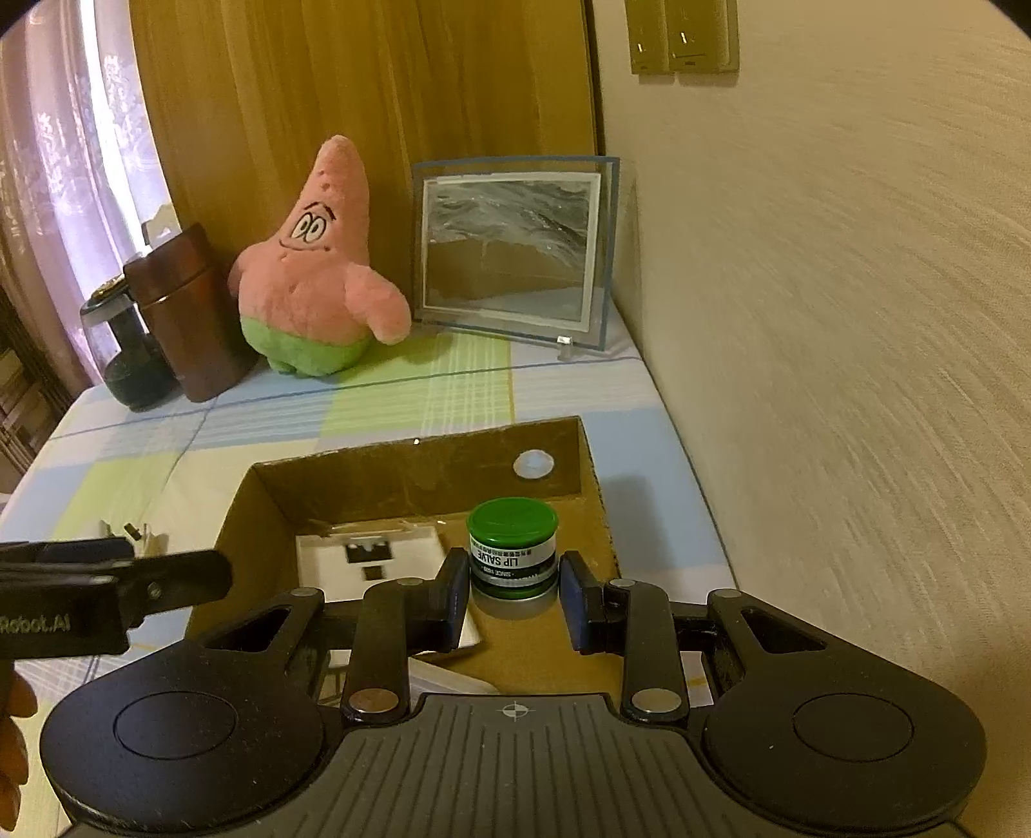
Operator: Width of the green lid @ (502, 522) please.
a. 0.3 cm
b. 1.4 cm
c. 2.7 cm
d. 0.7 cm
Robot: c.
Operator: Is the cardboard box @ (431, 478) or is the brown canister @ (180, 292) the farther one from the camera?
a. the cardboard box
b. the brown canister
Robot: b.
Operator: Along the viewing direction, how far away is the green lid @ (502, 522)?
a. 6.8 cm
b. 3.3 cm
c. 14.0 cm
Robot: c.
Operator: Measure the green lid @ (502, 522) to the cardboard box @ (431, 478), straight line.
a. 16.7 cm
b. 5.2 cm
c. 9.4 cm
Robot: a.
